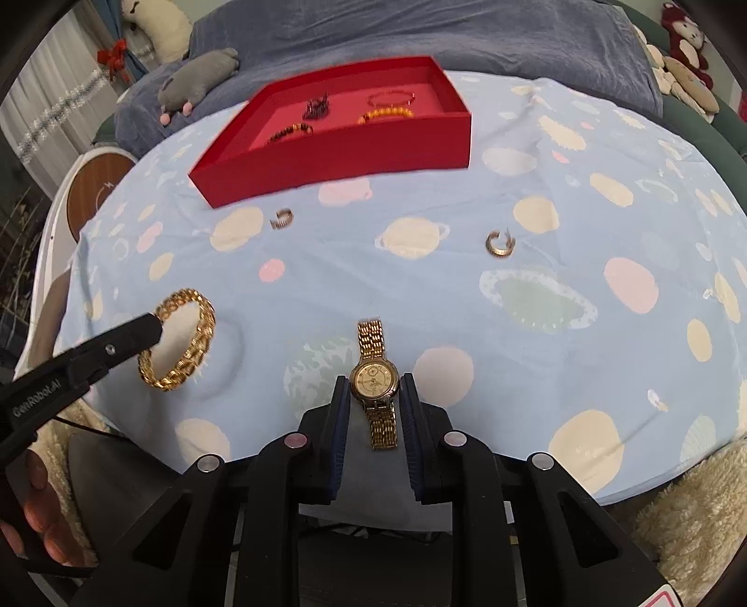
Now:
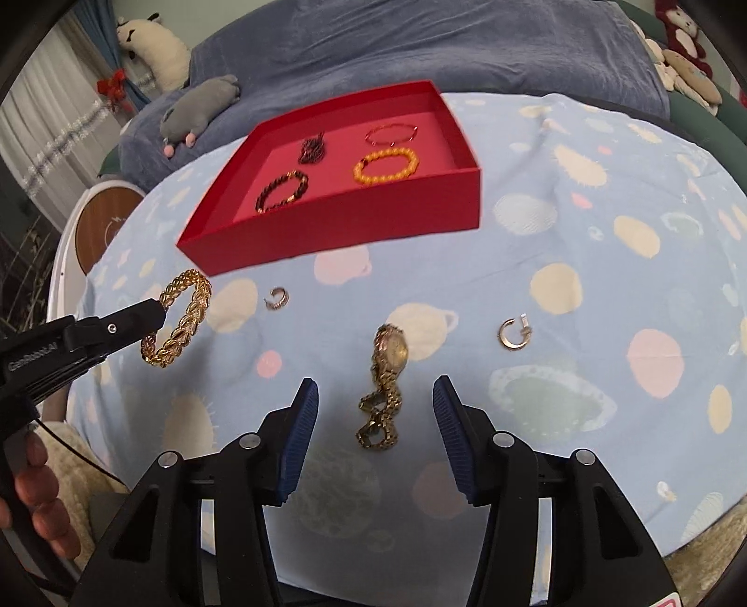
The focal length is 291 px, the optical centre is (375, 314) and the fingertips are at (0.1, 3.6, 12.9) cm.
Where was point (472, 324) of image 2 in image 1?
[462, 234]
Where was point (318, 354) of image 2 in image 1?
[319, 256]
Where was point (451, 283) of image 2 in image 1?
[443, 204]
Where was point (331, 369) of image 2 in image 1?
[332, 266]
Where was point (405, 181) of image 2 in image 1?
[405, 120]
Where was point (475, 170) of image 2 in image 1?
[467, 115]
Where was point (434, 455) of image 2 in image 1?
[434, 342]
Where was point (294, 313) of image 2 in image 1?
[298, 229]
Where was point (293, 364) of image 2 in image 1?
[296, 267]
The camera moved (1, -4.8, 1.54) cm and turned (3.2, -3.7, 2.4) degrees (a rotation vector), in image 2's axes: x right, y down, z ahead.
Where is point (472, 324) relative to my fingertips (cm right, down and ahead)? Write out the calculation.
Same point in image 1: (462, 234)
Lens distortion: too large to triangulate
Estimated depth ≈ 15.4 cm
Right of the camera ≈ 5.3 cm
Down from the camera ≈ 0.6 cm
Offset = (right, down, depth) - fingertips = (5.3, 0.6, 15.4) - (0.1, 3.6, 12.9) = (5.2, -3.0, 2.5) cm
Between the fingers? no
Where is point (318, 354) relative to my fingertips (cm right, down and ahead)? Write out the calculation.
Same point in image 1: (319, 256)
Lens distortion: small
Corrected for the turn = (319, 256) rotated by (-3.2, 3.7, -2.4) degrees = (337, 275)
Disparity in y = 275 - 354 = -79 px
Pixels from centre = 275 - 314 = -39 px
Depth = (focal length · move down - pixels from centre · move ahead) / disparity = (291 · (-4.8) - (-39) · 1.54) / (-79) = (-1396.8 - (-60.06)) / (-79) = -1336.74 / (-79) = 16.9 cm
Right of the camera = (x - centre x) · depth / focal length = (318 - 375) · 16.9 / 291 = -3.3 cm
Down from the camera = (y - centre y) · depth / focal length = (354 - 314) · 16.9 / 291 = 2.3 cm
Offset = (right, down, depth) - fingertips = (-3.3, 2.3, 16.9) - (0.1, 3.6, 12.9) = (-3.4, -1.3, 4.0) cm
Between the fingers? no
